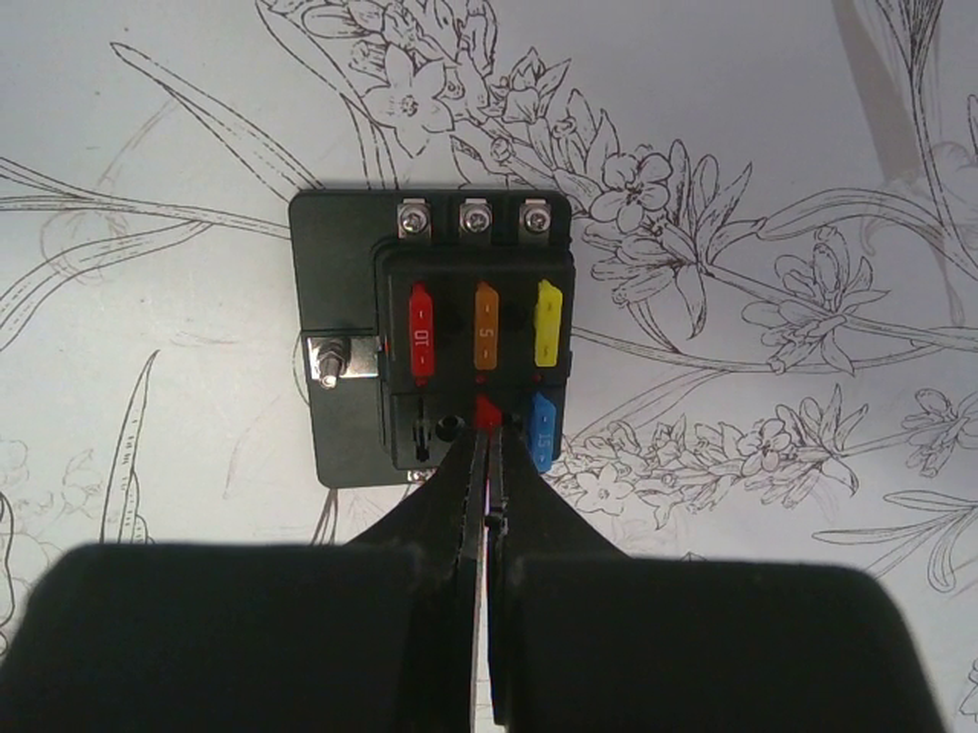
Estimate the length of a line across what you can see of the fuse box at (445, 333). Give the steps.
Real span ≈ 7.0 cm
Opposite edges: (302, 340), (572, 327)
Span in the image = √((572 − 302)² + (340 − 327)²) = 270 px
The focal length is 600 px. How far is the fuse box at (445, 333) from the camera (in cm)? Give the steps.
Depth = focal length × real span ÷ span in the image = 600 × 7.0 ÷ 270 = 15.6 cm
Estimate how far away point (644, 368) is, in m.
0.183
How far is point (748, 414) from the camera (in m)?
0.196
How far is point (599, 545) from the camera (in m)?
0.082
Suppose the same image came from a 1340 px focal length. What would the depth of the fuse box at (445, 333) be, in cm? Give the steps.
Depth = focal length × real span ÷ span in the image = 1340 × 7.0 ÷ 270 = 34.7 cm
